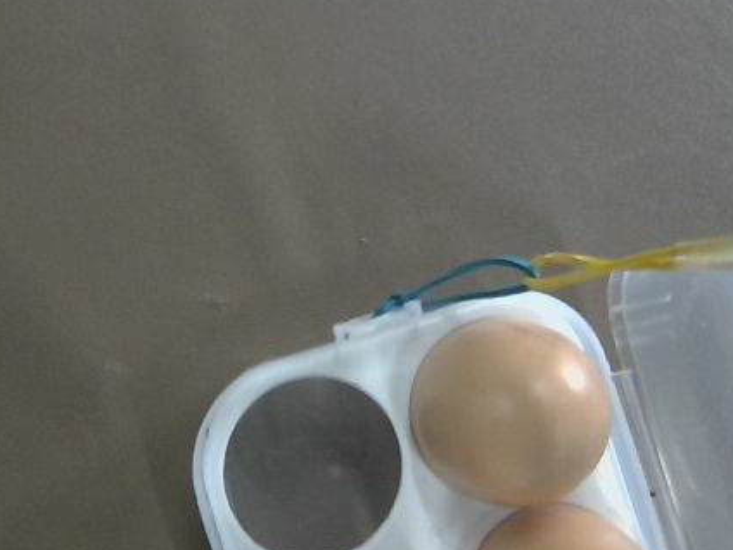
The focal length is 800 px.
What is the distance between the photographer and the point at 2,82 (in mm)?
214

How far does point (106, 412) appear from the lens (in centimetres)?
21.5

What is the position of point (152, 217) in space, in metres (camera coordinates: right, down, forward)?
(-0.059, -0.016, 0.219)

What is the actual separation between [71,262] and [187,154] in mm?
43

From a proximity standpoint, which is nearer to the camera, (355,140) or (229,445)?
(229,445)

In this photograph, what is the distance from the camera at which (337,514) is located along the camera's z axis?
212 millimetres

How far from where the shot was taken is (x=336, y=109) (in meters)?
0.227

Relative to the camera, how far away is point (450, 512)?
199 mm

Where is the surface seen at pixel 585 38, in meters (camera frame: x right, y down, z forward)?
(0.065, -0.071, 0.240)

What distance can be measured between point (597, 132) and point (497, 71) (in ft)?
0.115

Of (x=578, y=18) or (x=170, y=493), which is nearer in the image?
(x=170, y=493)

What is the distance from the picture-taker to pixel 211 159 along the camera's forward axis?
0.222m

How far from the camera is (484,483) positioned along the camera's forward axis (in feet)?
0.620

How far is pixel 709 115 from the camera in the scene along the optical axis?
245 millimetres

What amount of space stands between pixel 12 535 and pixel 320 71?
0.491 ft

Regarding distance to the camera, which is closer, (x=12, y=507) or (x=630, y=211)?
(x=12, y=507)

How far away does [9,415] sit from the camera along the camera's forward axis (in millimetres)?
211

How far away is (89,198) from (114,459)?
0.231ft

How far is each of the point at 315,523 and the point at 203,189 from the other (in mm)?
94

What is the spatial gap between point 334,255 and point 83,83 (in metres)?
0.084

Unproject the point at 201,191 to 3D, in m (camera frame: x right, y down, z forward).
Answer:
(-0.046, -0.023, 0.221)
